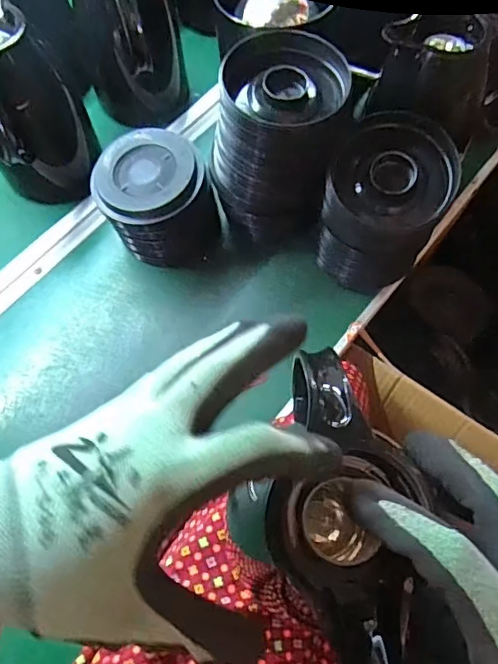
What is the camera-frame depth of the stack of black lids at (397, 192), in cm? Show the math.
Edges: (431, 121), (332, 278)
Real size parallel to the image plane ~ 19.8 cm
Size in pixels = sqrt((431 - 332)**2 + (278 - 121)**2) = 186 px
Focal length ~ 520 px
Distance from the camera = focal length * real size / size in pixels = 520 * 19.8 / 186 = 55.4 cm
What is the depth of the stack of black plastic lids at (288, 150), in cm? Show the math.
Edges: (292, 30), (268, 243)
Real size parallel to the image plane ~ 23.4 cm
Size in pixels = sqrt((292 - 268)**2 + (243 - 30)**2) = 214 px
Distance from the camera = focal length * real size / size in pixels = 520 * 23.4 / 214 = 56.9 cm
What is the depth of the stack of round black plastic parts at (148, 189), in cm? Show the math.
Edges: (156, 128), (156, 266)
Real size parallel to the image plane ~ 16.0 cm
Size in pixels = 266 - 128 = 138 px
Distance from the camera = focal length * real size / size in pixels = 520 * 16.0 / 138 = 60.3 cm
